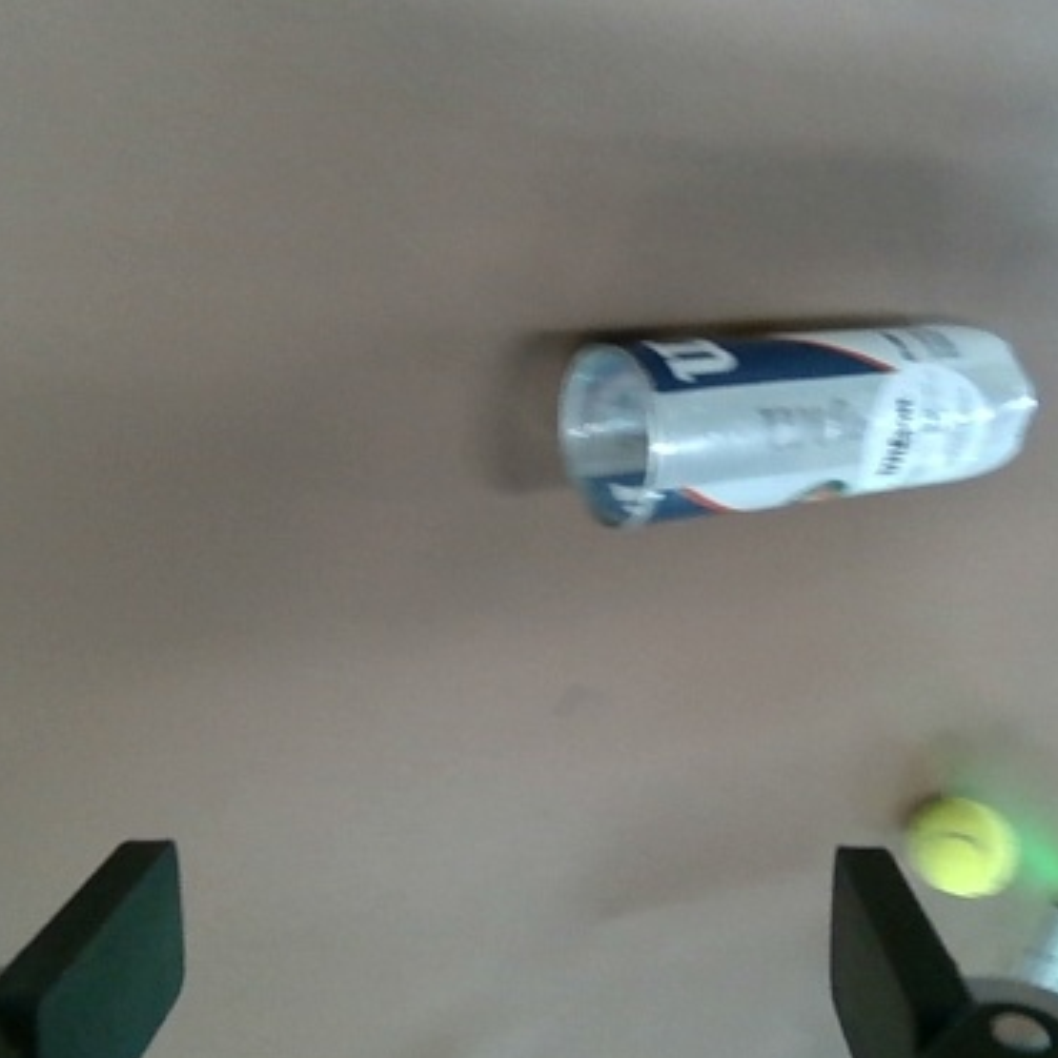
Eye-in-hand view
Taking its longest dimension, the can measures about 9 in.
A grasp on the can requires a jaw opening of about 3 in.
The can lies at roughly 17 in from the camera.
